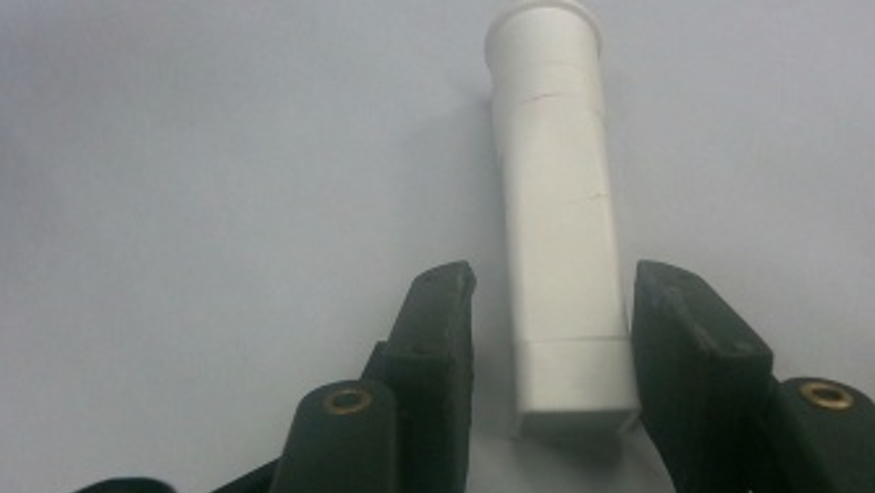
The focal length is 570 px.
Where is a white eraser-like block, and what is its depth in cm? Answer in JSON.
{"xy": [572, 352], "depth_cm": 8.1}
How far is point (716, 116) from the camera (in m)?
0.141
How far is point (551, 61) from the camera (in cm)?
10.3
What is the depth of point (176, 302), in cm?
11.2
